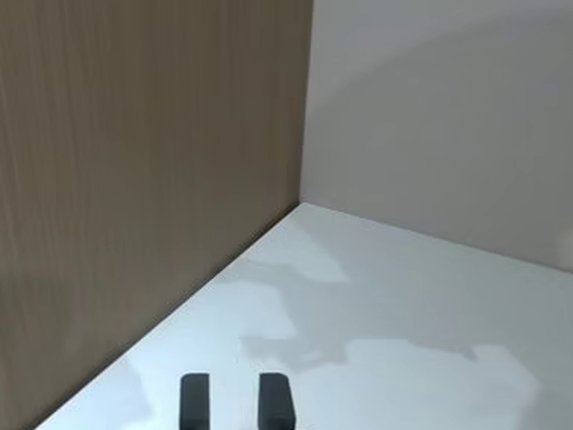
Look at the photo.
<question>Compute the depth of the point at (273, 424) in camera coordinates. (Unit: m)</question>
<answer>Approximately 0.158 meters.</answer>
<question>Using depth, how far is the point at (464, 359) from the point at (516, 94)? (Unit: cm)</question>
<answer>The distance is about 26.8 centimeters.</answer>
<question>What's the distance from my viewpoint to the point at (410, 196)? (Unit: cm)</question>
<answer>Roughly 72.3 centimeters from the viewpoint.</answer>
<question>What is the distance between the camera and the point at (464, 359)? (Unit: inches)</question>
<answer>21.2 inches from the camera.</answer>
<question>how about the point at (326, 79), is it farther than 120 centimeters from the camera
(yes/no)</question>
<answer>No.</answer>
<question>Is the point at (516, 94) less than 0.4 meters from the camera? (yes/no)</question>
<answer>No.</answer>
